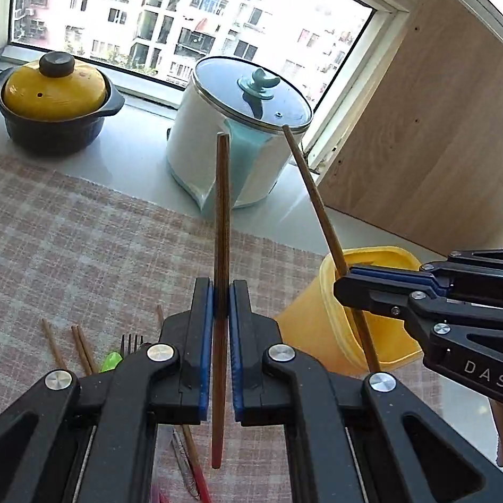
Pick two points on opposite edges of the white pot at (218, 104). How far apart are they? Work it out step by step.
Actual span ≈ 15.3 cm
Edge pixels: (177, 113), (285, 164)
Apparent span = √((285 - 177)² + (164 - 113)²) = 119 px
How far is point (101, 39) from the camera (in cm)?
52.5
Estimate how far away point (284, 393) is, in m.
0.070
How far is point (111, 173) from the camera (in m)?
0.432
